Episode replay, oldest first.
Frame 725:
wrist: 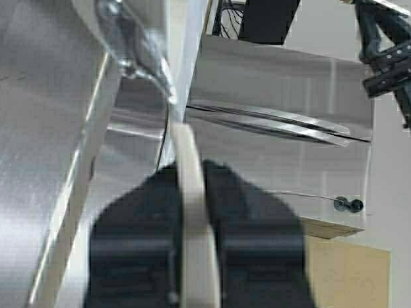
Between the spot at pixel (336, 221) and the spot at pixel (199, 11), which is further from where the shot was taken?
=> spot at pixel (336, 221)
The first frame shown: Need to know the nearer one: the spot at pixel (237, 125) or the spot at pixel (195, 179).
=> spot at pixel (195, 179)
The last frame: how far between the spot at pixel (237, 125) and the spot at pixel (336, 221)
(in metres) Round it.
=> 0.51
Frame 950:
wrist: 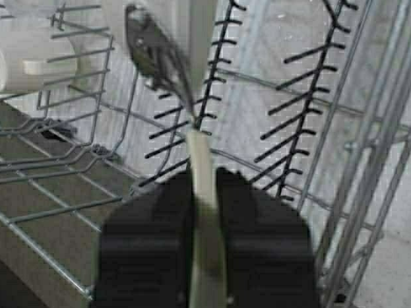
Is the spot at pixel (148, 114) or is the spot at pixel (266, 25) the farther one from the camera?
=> spot at pixel (148, 114)
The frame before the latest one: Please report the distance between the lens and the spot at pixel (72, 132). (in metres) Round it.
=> 0.32
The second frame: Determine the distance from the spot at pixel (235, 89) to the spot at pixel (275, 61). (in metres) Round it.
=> 0.05
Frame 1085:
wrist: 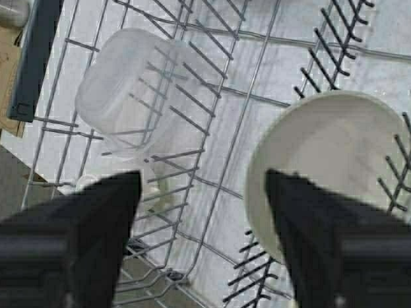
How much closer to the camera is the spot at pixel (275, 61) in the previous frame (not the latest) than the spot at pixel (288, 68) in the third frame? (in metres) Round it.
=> 0.11
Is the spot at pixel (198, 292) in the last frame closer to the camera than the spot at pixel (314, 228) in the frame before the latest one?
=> No
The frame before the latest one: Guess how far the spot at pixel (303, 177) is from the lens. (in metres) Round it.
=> 0.37
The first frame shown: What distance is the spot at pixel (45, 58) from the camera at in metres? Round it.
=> 0.33
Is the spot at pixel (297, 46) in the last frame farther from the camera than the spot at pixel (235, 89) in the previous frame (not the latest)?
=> Yes
